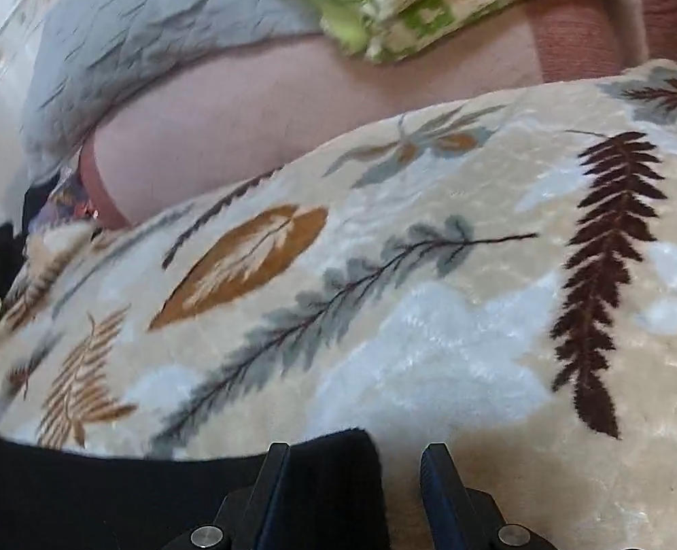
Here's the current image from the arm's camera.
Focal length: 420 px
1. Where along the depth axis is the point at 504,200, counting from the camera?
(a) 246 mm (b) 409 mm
a
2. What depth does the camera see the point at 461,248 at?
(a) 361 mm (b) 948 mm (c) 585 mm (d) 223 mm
d
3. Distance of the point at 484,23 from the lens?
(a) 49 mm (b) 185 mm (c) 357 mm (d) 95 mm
c
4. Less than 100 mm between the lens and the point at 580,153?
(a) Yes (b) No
b
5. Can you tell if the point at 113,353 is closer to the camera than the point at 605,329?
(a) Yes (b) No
b
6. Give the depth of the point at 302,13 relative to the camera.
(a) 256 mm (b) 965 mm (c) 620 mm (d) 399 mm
d
